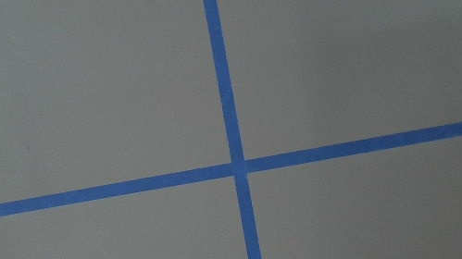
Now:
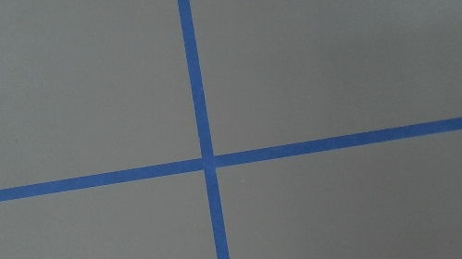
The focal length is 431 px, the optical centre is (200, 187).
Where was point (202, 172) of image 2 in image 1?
[232, 178]
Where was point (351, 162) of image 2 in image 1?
[397, 164]
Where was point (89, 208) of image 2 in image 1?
[109, 220]
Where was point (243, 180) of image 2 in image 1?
[277, 187]
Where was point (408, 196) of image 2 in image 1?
[461, 201]
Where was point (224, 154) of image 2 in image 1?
[256, 158]
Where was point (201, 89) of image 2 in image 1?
[229, 87]
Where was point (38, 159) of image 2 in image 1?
[53, 167]
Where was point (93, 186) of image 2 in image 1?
[114, 196]
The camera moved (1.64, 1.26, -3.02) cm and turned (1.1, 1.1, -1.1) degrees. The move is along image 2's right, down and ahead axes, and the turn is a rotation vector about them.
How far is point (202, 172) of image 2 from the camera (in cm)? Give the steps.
In image 1: (232, 178)
Lens distortion: small
Without the rotation = (232, 178) rotated by (-1.1, -1.1, 1.1) degrees = (224, 187)
Shift in x = 224 - 202 = 22 px
Pixels from centre = 224 - 200 = 24 px
Depth = (focal length * move right - pixels from centre * move ahead) / shift = (431 * 1.64 - 24 * (-3.02)) / 22 = (706.84 - (-72.48)) / 22 = 779.32 / 22 = 35.4 cm
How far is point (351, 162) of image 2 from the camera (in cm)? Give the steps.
In image 1: (397, 164)
Lens distortion: small
Without the rotation = (397, 164) rotated by (-1.1, -1.1, 1.1) degrees = (387, 176)
Shift in x = 387 - 351 = 36 px
Pixels from centre = 387 - 200 = 187 px
Depth = (focal length * move right - pixels from centre * move ahead) / shift = (431 * 1.64 - 187 * (-3.02)) / 36 = (706.84 - (-564.74)) / 36 = 1271.58 / 36 = 35.3 cm
